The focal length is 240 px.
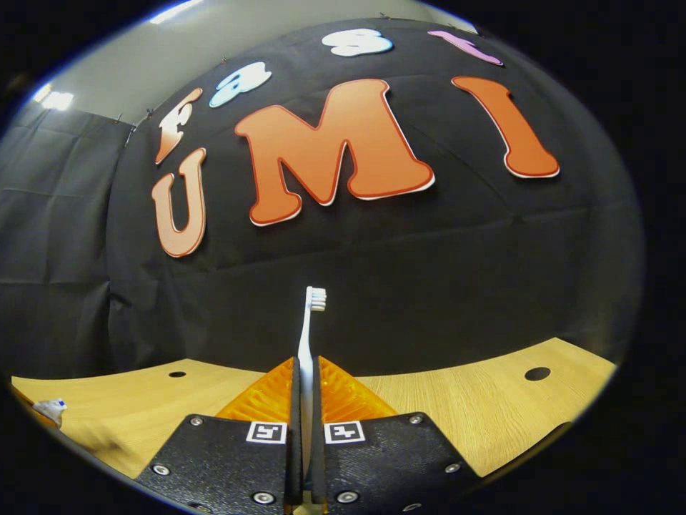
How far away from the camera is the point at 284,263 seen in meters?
0.449

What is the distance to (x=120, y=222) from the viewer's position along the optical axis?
1.782 ft

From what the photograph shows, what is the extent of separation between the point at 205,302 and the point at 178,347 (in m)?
0.283

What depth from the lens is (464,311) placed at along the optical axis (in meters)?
0.372

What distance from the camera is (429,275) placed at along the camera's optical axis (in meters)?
0.383

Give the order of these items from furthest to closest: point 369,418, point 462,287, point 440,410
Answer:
point 462,287 > point 440,410 > point 369,418

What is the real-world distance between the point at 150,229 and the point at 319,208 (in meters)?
0.583

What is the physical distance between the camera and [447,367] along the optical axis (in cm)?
39.1

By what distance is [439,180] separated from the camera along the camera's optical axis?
354 mm

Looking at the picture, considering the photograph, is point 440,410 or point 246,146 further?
point 246,146

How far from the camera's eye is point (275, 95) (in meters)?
0.398

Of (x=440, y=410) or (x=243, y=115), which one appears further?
(x=243, y=115)

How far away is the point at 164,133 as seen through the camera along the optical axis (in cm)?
51.1

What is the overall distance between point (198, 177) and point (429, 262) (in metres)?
0.584

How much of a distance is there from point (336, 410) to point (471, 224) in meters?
0.379

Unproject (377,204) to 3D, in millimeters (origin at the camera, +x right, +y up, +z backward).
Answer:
(63, 103, -388)

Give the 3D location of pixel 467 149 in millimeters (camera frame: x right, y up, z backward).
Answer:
(237, 217, -327)

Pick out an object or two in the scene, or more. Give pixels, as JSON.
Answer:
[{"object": "toothbrush", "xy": [308, 336]}, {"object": "desktop", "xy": [473, 415]}]
